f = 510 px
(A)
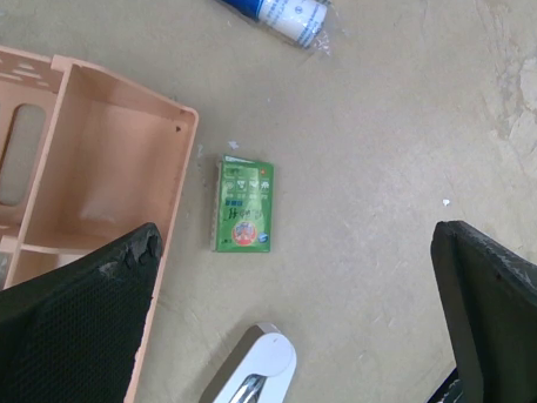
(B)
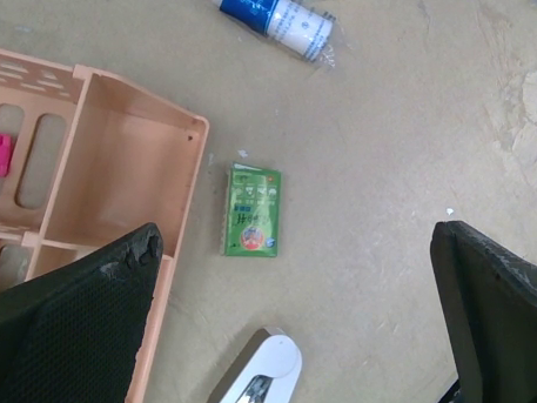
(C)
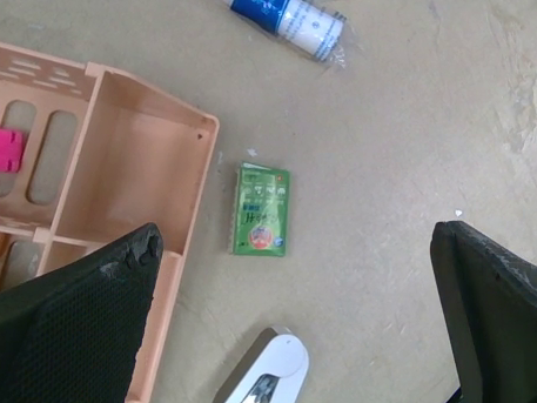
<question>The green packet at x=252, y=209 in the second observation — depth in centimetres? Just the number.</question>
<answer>32.5</answer>
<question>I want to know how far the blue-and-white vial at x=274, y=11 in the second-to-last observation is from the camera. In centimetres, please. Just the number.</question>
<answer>33.6</answer>
